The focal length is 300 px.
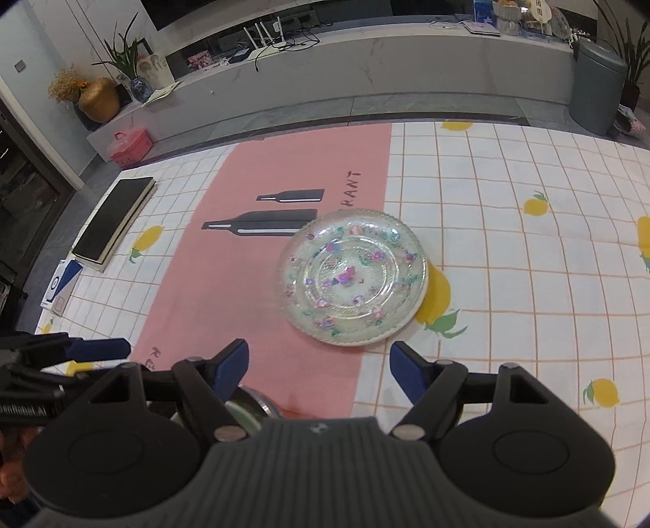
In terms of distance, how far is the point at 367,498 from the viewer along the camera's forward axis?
3.9 cm

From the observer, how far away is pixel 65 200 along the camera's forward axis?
1844 millimetres

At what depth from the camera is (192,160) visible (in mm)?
559

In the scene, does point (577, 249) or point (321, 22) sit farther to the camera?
point (321, 22)

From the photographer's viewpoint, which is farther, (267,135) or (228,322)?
(267,135)

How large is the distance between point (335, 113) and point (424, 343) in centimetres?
126.4

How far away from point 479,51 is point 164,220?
136.3 centimetres

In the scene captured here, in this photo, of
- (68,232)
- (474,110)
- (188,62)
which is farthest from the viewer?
(68,232)

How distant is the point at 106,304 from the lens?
0.41 meters

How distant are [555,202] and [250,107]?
5.098 ft

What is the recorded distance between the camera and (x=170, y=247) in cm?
42.8

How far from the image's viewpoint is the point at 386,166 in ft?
1.29

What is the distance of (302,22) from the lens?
45.15 inches

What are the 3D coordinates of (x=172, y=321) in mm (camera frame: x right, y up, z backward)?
(-187, -61, -352)

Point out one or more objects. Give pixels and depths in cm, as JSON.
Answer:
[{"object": "blue-white box", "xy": [61, 284], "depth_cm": 44.7}, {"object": "black book", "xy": [114, 221], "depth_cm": 49.0}]

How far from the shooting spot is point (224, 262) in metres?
0.38

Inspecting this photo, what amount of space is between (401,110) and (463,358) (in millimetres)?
1215

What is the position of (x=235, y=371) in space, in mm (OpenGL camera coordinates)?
(-34, -39, -115)
